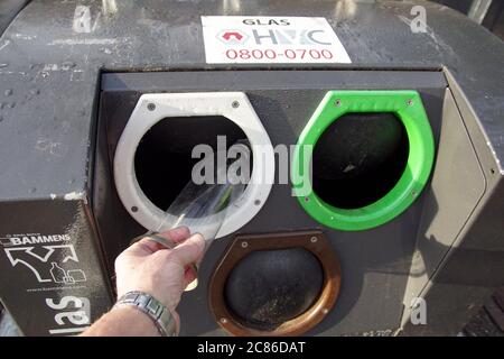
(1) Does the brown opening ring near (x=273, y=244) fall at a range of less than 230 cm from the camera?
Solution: Yes
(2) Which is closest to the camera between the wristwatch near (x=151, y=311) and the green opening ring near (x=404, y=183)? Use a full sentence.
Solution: Comparing the wristwatch near (x=151, y=311) and the green opening ring near (x=404, y=183), the smaller distance from the camera belongs to the wristwatch.
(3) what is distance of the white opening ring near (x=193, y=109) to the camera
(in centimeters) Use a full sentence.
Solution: The white opening ring near (x=193, y=109) has a depth from the camera of 108.9 cm.
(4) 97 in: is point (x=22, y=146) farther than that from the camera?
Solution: No
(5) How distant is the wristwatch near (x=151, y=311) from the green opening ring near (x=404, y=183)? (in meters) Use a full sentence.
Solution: The green opening ring near (x=404, y=183) and the wristwatch near (x=151, y=311) are 0.474 m apart.
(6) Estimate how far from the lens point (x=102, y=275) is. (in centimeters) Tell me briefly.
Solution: Point (x=102, y=275) is at a depth of 107.1 cm.
